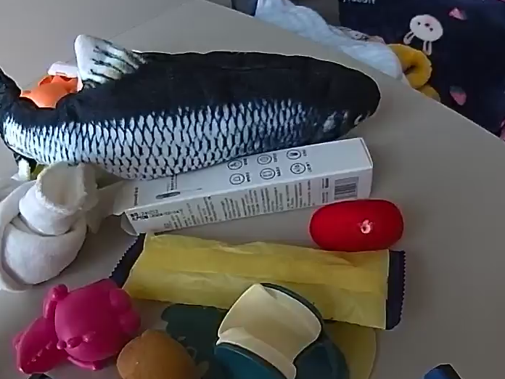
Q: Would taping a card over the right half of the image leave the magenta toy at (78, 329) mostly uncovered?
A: Yes.
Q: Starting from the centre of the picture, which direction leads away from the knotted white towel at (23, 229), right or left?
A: Right.
